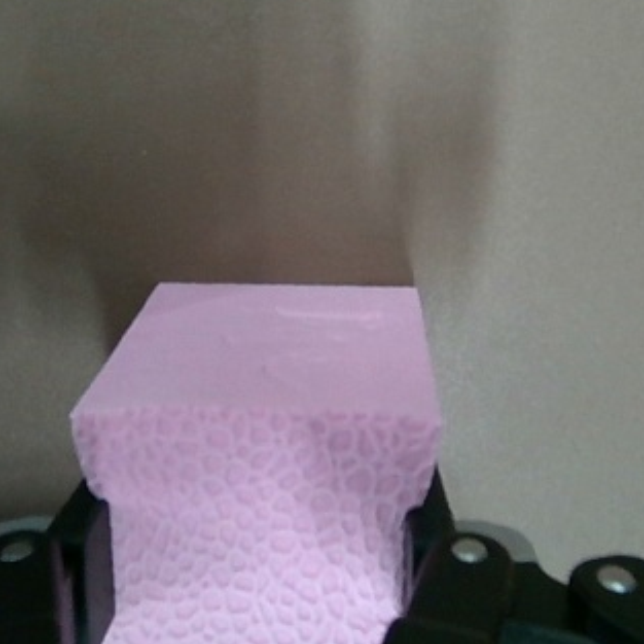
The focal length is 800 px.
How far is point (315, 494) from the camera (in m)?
0.127
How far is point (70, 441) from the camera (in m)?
0.191
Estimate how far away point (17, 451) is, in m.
0.192
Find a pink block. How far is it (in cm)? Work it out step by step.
Location: (258, 424)
Edges: (93, 488), (424, 488)
Span in the image = 424 - 93 = 331 px
Real span ≈ 5.4 cm
Depth = focal length × real span / span in the image = 800 × 5.4 / 331 = 13.1 cm
